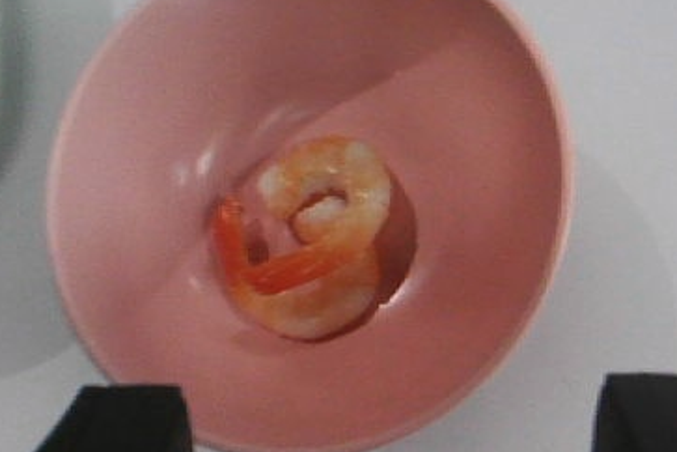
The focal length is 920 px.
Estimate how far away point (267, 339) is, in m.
0.259
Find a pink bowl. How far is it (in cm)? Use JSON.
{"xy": [306, 32], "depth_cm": 26.4}
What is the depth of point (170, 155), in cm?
26.8
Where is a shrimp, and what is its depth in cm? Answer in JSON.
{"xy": [310, 292], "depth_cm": 26.0}
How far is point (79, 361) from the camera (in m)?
0.293
